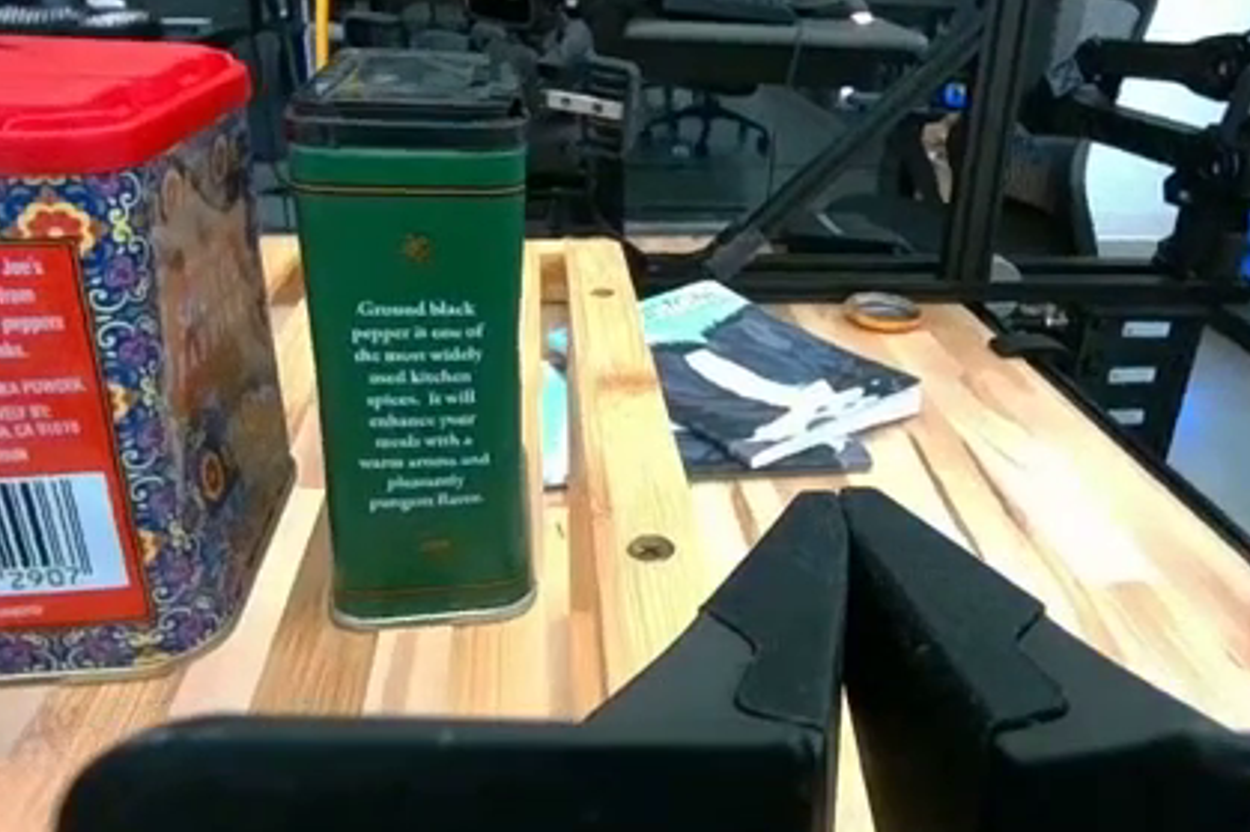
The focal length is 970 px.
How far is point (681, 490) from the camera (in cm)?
20.0
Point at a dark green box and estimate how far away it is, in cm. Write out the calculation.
Pixel: (413, 344)
Endpoints: (312, 338), (521, 334)
Apparent size = √((521 − 312)² + (338 − 334)²) = 209 px
Actual size ≈ 2.8 cm
Depth = focal length × actual size / apparent size = 970 × 2.8 / 209 = 13.0 cm
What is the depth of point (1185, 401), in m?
0.938
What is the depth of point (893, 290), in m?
0.817
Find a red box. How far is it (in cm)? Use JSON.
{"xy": [1, 359], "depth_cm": 11.8}
